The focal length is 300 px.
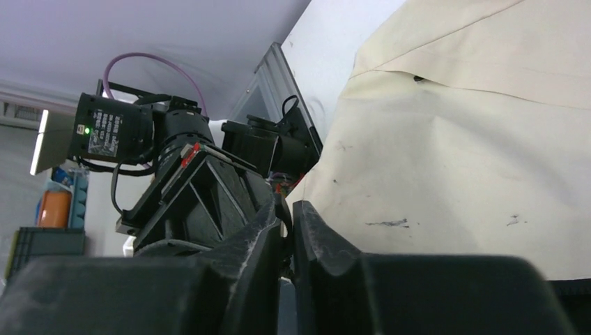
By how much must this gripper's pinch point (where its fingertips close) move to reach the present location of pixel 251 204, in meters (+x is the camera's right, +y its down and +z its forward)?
(-0.023, 0.005, 0.037)

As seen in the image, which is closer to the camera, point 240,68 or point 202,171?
point 202,171

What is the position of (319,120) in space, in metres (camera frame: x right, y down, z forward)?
(0.044, -0.078, 0.507)

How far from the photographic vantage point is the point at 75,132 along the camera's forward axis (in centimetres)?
24.2

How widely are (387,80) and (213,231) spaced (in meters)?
0.221

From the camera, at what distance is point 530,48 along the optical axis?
24.9 cm

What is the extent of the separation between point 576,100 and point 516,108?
36 mm

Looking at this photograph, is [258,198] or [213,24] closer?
[258,198]

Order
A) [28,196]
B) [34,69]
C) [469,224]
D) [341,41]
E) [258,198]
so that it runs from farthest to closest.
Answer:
[28,196] > [34,69] > [341,41] > [469,224] > [258,198]

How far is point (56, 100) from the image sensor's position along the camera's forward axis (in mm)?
609

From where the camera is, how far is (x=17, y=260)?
5.318 ft

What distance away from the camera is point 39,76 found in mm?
570

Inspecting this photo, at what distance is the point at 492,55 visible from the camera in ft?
0.864

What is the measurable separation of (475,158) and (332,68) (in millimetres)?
317

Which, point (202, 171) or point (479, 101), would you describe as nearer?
point (202, 171)

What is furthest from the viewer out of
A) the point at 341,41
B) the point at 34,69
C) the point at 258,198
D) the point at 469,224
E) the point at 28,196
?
the point at 28,196

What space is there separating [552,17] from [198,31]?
54.7 cm

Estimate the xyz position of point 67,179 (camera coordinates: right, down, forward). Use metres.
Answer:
(-1.641, 0.087, 2.178)

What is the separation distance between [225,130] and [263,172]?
0.271ft

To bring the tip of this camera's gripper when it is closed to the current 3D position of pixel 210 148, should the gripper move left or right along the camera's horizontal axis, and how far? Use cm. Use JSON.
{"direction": "left", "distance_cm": 5.5}

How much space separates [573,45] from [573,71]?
23 mm

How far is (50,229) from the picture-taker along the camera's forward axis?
178.2 cm

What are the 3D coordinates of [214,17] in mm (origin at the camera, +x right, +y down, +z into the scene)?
(-152, -287, 578)

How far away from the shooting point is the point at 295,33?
604 mm

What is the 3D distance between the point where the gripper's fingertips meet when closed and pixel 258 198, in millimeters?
52

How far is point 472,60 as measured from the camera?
27.1cm

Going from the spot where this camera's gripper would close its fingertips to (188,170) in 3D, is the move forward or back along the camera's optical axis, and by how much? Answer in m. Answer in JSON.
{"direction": "forward", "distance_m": 0.055}
